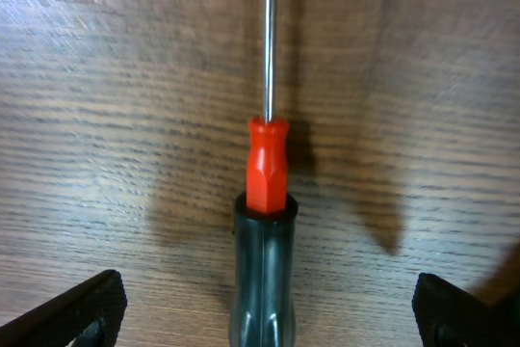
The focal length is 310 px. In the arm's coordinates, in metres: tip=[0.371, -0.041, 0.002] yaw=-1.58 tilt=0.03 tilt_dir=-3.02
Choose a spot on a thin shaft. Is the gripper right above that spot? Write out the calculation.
Thin shaft: at (271, 61)
Spot straight below the gripper: (269, 287)
Gap right in the picture ≈ 0.000 m
Gap up in the picture ≈ 0.064 m
Picture right, in the arm's axes = (cos(yaw), sin(yaw)) = (cos(-1.58), sin(-1.58)) = (-0.009, -1.000)
Picture up, in the arm's axes = (-sin(yaw), cos(yaw)) = (1.000, -0.009)
Move = gap right · picture right + gap up · picture up = 0.000 · (-0.009, -1.000) + 0.064 · (1.000, -0.009) = (0.064, -0.001) m
Goal = tip + move = (0.371, -0.041) + (0.064, -0.001) = (0.435, -0.042) m
Length of the move = √(0.064² + (-0.001)²) = 0.064 m
Lined up (within 0.02 m)? 0.064 ≥ 0.02, so no
